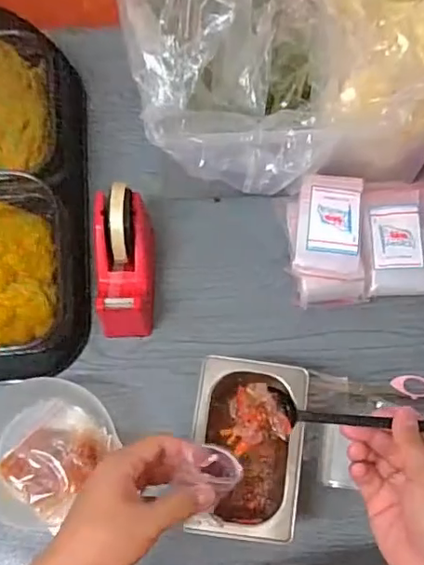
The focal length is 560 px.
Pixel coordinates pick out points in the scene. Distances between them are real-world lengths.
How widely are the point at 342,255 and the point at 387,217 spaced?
88mm

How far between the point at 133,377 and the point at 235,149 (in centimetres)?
28.1

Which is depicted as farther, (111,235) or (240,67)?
(240,67)

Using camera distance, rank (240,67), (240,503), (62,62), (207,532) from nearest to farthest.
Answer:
(207,532), (240,503), (240,67), (62,62)

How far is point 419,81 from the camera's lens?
0.63 metres

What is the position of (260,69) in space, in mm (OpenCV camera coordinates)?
(58, -238, 701)

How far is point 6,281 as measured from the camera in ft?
2.17

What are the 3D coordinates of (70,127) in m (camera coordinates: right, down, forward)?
(-0.179, -0.190, 0.767)

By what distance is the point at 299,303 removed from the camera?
0.69 m

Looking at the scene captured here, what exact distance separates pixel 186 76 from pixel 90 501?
42.4 centimetres

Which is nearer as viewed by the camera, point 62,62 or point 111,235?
point 111,235

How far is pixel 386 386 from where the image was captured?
2.158 feet

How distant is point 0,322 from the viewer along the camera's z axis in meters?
0.64

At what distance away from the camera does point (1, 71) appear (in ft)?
2.45

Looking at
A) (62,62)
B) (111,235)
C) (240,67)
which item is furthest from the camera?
(62,62)

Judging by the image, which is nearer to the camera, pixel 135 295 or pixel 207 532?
pixel 207 532

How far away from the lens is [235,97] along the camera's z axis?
70.3cm

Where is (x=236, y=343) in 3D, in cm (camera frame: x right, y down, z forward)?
(3.1, 7.7, 68.2)

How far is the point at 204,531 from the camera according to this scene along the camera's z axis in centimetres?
49.5

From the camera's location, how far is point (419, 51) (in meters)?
0.65

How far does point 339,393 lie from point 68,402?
1.035 feet

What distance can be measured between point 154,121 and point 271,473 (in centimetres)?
39.9

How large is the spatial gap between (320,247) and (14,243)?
1.181 feet
